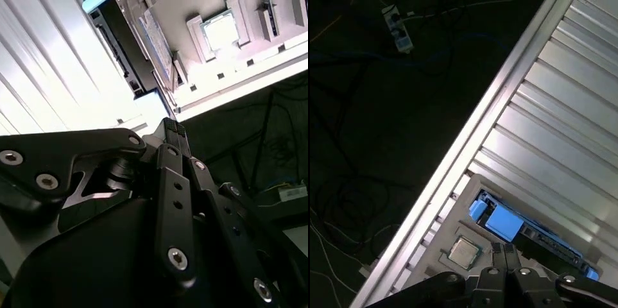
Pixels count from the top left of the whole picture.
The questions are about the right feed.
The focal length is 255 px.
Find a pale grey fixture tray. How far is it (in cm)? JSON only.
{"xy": [445, 227], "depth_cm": 35.8}
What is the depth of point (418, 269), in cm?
35.3
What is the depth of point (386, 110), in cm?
119.9
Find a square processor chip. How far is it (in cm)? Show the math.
Pixel: (462, 252)
Edge pixels: (453, 245), (474, 260)
Size in pixels = sqrt((474 - 453)^2 + (260 - 245)^2) = 26 px
True size: about 3.6 cm
Distance = focal length * true size / size in pixels = 255 * 3.6 / 26 = 35.3 cm
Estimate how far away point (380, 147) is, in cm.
119.1
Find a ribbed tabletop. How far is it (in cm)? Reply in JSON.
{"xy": [590, 115], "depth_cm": 38.0}
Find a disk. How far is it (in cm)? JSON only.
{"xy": [506, 224], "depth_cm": 21.1}
